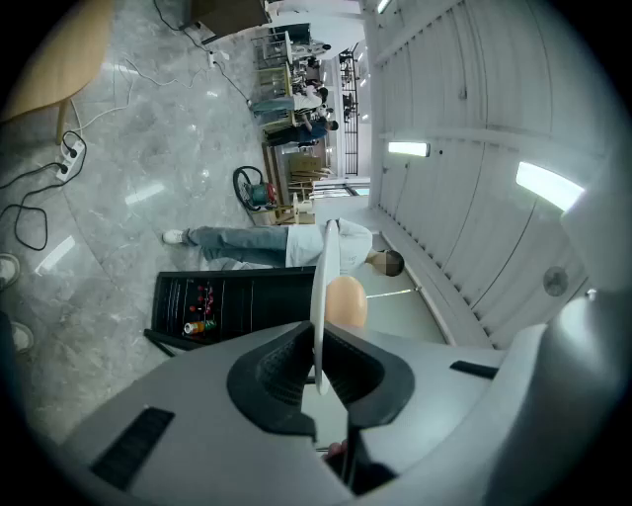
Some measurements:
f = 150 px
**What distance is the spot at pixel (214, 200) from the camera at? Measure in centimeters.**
It's about 128.8 centimeters away.

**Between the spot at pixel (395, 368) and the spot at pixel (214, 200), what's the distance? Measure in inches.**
It's about 67.3 inches.

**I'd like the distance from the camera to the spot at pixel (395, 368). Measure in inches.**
About 1.8 inches from the camera.

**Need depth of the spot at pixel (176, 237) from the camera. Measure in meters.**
It's 0.843 meters away.

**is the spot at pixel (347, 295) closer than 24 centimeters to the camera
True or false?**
True.

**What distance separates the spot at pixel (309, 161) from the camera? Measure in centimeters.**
Approximately 431.4 centimeters.

